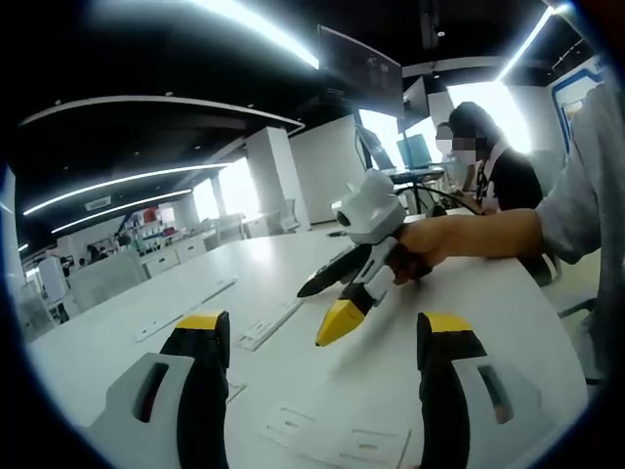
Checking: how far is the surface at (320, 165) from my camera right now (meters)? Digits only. 4.69
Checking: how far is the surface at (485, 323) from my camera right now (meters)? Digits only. 0.15
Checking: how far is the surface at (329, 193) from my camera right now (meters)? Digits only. 4.75
